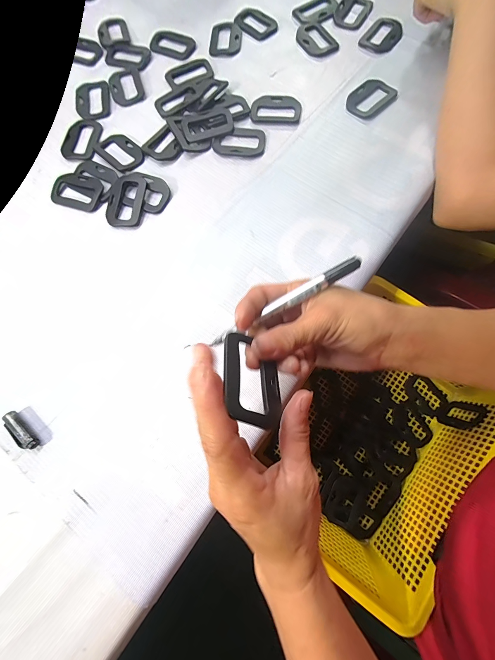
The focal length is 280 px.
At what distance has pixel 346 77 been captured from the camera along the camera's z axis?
0.361 metres

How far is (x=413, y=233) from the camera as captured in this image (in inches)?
20.65

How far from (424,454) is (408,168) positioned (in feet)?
1.195

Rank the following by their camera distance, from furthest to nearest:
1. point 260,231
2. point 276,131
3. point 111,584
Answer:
1. point 276,131
2. point 260,231
3. point 111,584

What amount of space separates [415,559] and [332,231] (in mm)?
367

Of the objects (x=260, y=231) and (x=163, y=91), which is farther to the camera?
(x=163, y=91)

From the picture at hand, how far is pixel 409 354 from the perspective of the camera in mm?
203

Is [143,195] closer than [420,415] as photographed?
Yes

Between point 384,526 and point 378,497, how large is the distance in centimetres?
3.3

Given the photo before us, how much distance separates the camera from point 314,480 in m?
0.170

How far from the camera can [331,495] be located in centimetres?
38.3

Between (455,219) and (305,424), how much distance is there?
0.295 meters

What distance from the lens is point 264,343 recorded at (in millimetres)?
179

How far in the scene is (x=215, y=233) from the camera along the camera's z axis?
0.308 m

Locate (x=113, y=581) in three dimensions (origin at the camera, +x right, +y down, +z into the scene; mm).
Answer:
(-105, 197, 222)

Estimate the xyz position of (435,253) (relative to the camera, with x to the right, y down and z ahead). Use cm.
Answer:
(35.0, -14.2, 52.8)

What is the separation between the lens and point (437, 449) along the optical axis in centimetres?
37.4

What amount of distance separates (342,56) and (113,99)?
30.2cm

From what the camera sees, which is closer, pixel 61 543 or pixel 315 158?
pixel 61 543

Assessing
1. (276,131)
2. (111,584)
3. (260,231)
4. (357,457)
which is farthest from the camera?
(357,457)

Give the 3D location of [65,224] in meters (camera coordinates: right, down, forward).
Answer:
(-0.209, -0.120, 0.325)

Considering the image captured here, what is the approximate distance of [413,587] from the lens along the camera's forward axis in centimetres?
29.6

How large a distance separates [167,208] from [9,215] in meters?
0.189
